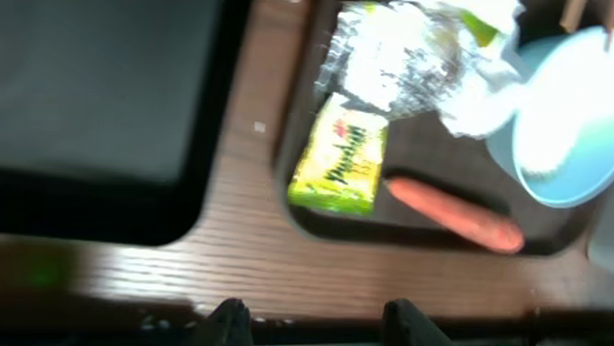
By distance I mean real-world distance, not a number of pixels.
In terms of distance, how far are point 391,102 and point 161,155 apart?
0.14 metres

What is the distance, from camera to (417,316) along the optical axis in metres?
0.08

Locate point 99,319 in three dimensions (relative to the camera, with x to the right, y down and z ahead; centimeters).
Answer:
(-12.6, 8.9, 27.4)

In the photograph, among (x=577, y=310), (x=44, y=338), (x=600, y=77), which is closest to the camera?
(x=44, y=338)

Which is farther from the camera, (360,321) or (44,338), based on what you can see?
(360,321)

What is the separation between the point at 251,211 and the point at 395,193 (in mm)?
97

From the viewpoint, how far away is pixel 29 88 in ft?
0.72

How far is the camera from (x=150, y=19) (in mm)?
227

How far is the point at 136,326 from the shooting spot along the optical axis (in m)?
0.28

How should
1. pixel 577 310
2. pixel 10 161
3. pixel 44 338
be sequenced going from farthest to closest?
pixel 577 310
pixel 44 338
pixel 10 161

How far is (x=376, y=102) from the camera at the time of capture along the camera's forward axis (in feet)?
0.90

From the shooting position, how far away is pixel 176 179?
258 millimetres

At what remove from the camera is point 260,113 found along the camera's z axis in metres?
0.27

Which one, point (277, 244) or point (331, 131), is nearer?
point (331, 131)

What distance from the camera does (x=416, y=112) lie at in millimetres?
300

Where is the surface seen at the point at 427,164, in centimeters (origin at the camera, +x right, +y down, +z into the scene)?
(8.6, -0.6, 31.8)

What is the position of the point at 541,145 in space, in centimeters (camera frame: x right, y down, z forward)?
(17.4, -2.1, 32.8)

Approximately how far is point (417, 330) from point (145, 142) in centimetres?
20.5

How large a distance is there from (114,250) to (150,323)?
57mm

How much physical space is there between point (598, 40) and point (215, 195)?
0.862 feet

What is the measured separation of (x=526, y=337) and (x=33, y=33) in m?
0.44

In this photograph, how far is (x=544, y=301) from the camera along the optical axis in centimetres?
42.4

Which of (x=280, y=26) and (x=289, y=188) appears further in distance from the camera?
(x=289, y=188)
